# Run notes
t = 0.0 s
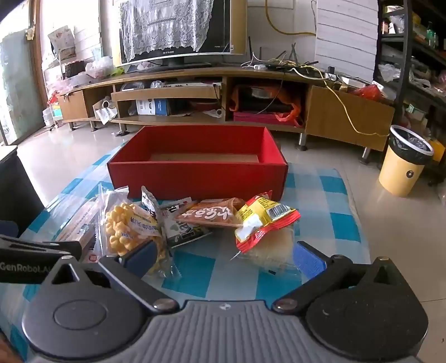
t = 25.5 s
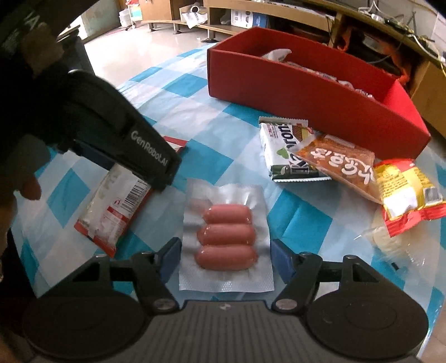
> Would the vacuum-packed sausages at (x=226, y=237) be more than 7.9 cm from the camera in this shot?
yes
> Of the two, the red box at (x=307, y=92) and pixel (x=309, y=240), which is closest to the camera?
pixel (x=309, y=240)
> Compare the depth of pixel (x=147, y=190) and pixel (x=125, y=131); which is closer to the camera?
pixel (x=125, y=131)
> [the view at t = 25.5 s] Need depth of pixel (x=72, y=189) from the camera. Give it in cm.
19.0 cm
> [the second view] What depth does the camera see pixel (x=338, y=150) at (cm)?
16.1 cm
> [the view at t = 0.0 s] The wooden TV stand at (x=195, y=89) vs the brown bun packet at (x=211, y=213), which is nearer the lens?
the brown bun packet
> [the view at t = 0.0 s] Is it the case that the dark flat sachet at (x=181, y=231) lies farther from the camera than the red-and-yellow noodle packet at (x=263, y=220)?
yes
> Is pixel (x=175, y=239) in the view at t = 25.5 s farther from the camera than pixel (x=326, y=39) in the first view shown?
no
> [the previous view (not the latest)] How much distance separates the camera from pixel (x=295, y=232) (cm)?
28.3 cm
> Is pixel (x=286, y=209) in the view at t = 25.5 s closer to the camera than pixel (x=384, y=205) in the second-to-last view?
yes
